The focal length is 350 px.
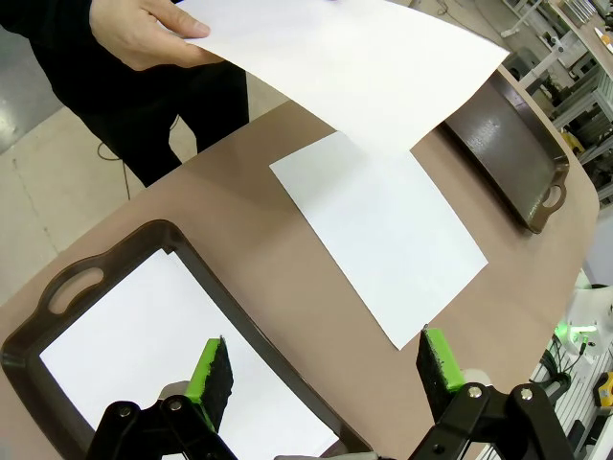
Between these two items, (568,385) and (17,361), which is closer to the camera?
(17,361)

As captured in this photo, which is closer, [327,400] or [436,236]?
[327,400]

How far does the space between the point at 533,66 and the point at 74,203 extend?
2600 mm

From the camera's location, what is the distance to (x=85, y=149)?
4.173ft

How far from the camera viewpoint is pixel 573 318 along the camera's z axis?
2.200 ft

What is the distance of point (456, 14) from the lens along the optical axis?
7.584ft

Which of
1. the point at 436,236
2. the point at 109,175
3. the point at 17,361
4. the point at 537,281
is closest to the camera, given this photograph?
the point at 17,361

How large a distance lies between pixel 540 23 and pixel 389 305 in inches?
178.82

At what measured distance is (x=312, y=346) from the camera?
1.301 ft

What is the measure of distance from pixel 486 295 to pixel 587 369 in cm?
56.3

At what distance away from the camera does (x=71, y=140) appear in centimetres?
126.6

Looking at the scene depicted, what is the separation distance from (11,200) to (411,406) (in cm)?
162.8

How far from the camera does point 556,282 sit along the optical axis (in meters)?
0.532

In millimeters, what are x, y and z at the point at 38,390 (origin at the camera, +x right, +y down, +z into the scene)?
(-314, 185, 289)

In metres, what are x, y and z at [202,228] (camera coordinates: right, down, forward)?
(-0.124, -0.006, 0.406)

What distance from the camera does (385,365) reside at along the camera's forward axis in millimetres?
410

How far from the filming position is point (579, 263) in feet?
1.866

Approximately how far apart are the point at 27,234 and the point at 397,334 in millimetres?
1430

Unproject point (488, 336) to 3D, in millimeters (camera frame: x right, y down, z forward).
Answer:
(279, 157, 460)

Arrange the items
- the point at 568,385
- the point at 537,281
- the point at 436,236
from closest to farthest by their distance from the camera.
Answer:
the point at 436,236 → the point at 537,281 → the point at 568,385

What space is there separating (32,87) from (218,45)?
1.841 meters

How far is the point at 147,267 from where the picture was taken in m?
0.371

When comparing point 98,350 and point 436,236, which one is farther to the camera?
point 436,236
